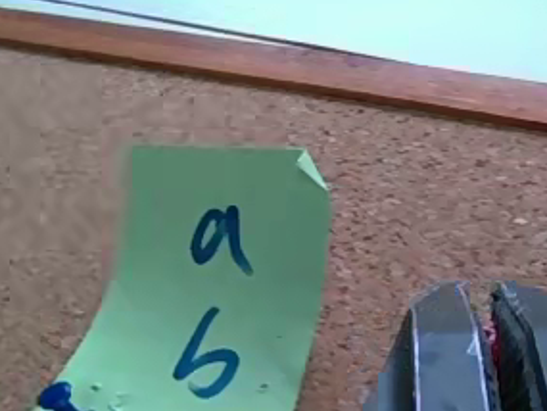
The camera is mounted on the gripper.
Input: Point (402, 162) closer than 140 mm to the lens?
Output: No.
Input: Give me the depth of the green note at pixel (183, 327). Use a full sentence.
Output: By my estimate, the green note at pixel (183, 327) is 158 mm from the camera.
